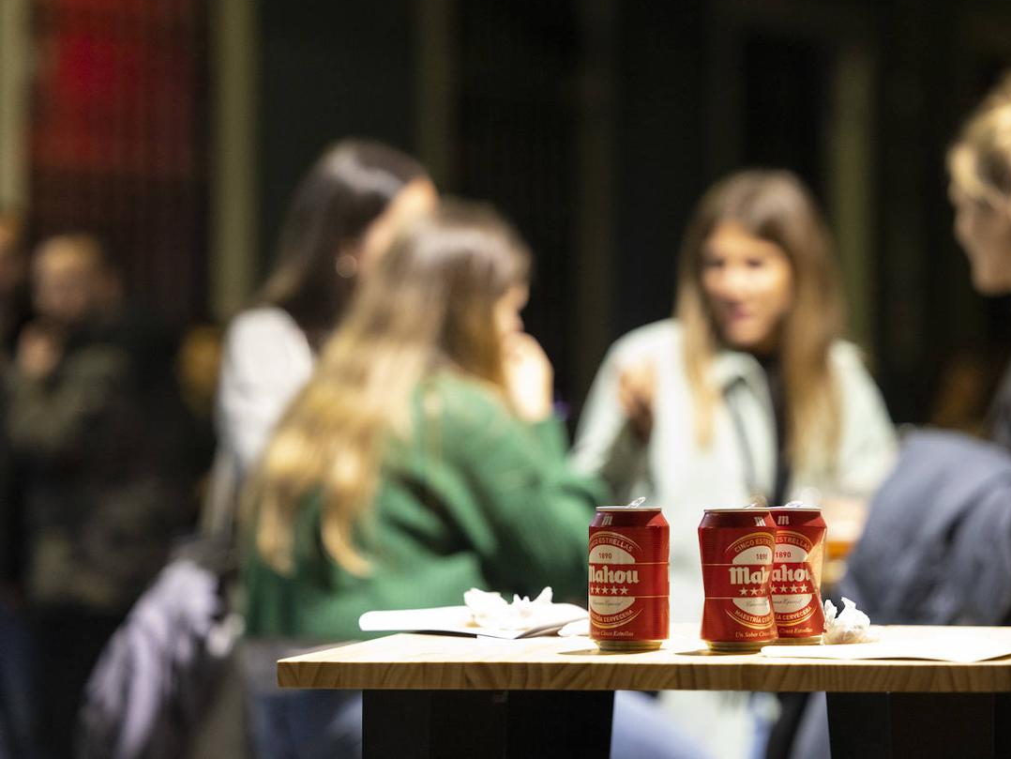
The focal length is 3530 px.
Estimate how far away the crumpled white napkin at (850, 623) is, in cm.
401.6
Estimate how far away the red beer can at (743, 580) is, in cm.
391.2
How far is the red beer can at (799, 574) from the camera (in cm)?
400.0
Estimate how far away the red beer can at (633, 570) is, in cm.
393.2
